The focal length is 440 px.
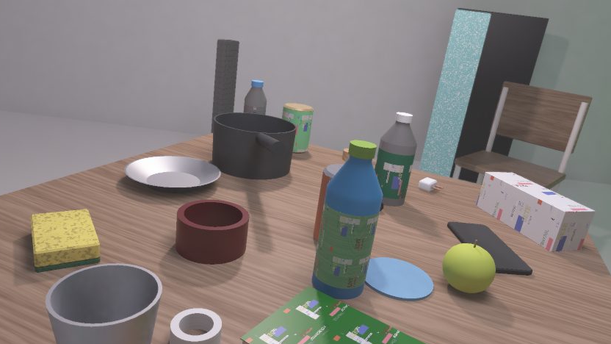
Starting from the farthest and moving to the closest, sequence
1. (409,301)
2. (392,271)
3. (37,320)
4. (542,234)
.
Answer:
(542,234) → (392,271) → (409,301) → (37,320)

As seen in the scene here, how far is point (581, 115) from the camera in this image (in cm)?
211.6

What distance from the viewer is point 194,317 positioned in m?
0.426

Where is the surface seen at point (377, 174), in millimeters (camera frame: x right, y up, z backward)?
(135, -5, -815)

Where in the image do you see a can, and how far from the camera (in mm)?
(302, 123), 1033 mm

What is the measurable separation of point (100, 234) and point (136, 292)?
0.240m

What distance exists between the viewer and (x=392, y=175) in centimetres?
79.7

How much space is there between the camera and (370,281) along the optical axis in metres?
0.552

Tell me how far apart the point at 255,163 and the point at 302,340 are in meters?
0.467

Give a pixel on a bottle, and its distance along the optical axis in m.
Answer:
(396, 160), 0.788 m

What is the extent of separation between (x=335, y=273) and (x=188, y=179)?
0.396 m

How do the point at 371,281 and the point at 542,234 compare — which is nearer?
the point at 371,281

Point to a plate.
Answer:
(172, 173)

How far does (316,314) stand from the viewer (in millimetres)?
460

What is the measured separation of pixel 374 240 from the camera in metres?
0.671

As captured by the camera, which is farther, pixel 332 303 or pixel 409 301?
pixel 409 301

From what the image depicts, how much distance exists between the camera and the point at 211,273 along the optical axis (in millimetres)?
526

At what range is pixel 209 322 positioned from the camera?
16.74 inches

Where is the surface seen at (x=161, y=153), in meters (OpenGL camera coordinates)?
(-0.305, 0.038, -0.920)
